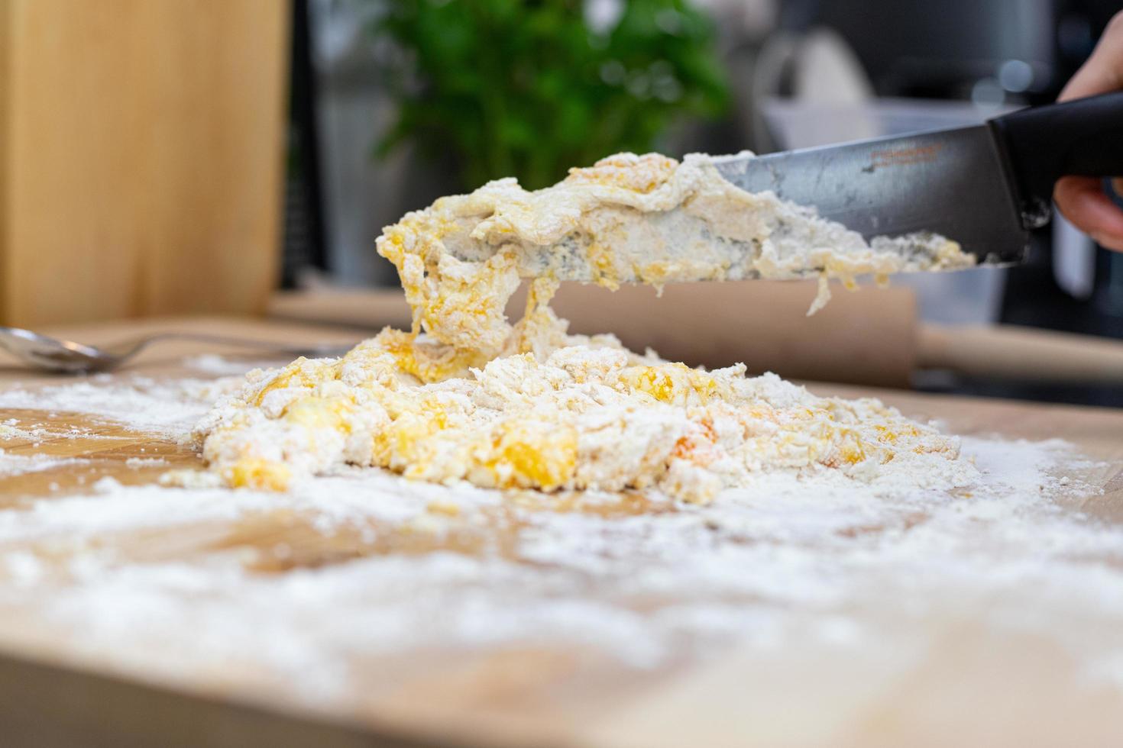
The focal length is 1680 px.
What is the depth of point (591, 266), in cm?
51.9
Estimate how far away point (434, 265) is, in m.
0.52
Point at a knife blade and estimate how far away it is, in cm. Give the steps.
Pixel: (902, 188)
Edges: (716, 160), (1017, 203)
Span in the image = sqrt((1017 - 716)**2 + (203 - 160)**2) = 304 px
True span ~ 9.5 cm
Depth = focal length * true span / span in the image = 1680 * 9.5 / 304 = 52.5 cm
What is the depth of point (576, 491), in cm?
44.0
